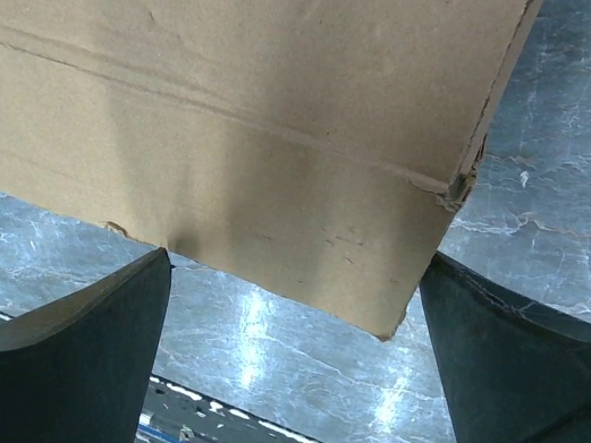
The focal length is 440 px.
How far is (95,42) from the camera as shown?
4.54 inches

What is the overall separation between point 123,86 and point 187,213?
41 millimetres

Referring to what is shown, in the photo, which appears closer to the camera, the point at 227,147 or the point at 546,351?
the point at 546,351

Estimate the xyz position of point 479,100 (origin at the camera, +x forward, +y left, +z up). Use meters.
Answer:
(0.089, -0.037, 0.025)

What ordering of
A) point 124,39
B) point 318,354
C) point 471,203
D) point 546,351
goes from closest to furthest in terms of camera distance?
point 546,351 < point 124,39 < point 471,203 < point 318,354

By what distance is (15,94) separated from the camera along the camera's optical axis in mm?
135

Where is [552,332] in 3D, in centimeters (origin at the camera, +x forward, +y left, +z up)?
(8.1, -4.7, -2.0)

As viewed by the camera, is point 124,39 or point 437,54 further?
point 124,39

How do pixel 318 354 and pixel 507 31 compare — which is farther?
pixel 318 354

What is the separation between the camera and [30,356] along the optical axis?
0.072 m

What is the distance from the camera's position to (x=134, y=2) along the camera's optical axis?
0.350ft

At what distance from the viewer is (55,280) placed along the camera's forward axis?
0.297 metres

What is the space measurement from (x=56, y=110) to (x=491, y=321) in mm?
133

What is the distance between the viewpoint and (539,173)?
167 millimetres

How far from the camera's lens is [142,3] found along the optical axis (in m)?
0.106

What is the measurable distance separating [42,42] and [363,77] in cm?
9.1

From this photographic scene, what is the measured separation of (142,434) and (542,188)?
33.1 cm

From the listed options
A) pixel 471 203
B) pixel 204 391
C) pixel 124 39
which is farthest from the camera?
pixel 204 391

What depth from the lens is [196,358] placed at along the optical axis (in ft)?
0.939

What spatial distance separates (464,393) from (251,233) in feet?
0.236

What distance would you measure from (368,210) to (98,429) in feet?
0.261

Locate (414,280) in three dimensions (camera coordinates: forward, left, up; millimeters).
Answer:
(121, -32, -16)

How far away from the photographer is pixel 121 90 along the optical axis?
12.1 cm
